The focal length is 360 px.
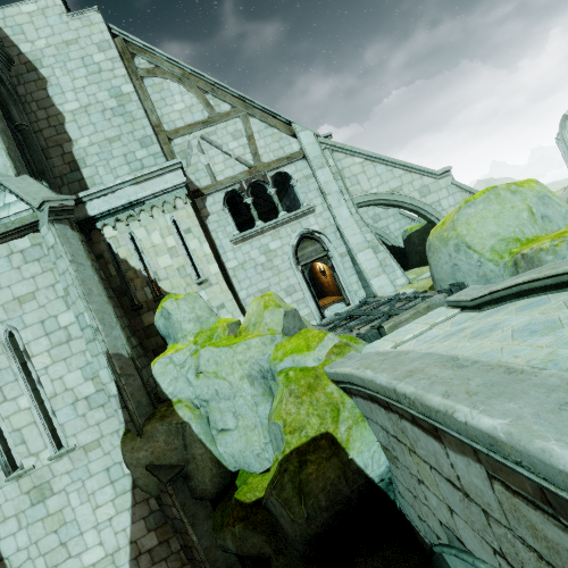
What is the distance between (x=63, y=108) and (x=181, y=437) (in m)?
11.3

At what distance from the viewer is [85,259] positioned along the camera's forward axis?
8.56m

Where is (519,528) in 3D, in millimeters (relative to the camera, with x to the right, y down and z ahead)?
(1730, 1788, 2690)

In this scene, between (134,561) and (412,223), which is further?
(412,223)

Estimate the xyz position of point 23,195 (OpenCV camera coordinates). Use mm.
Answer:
(-5899, -2012, 8328)

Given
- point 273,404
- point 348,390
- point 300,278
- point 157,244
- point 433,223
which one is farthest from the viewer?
point 433,223

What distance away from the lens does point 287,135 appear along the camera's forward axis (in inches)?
545

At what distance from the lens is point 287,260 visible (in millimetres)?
13608

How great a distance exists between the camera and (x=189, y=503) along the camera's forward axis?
324 inches

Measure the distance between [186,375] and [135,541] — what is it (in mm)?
3697

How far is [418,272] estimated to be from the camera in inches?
638

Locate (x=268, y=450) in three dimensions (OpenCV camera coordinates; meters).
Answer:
(-0.29, 3.21, 7.19)

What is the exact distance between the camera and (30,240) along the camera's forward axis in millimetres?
8466

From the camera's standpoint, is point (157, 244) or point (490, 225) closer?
point (490, 225)

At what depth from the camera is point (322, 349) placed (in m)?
7.17

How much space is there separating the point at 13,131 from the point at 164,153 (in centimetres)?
467

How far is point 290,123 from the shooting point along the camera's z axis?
13719 mm

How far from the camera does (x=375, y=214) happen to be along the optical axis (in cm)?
1929

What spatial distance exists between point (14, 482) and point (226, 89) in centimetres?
1324

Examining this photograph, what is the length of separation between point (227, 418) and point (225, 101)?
11297 mm

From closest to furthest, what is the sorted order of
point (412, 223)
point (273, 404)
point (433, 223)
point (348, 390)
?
point (348, 390) < point (273, 404) < point (433, 223) < point (412, 223)

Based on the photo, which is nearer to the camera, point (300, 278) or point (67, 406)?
point (67, 406)

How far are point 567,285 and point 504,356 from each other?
208 cm
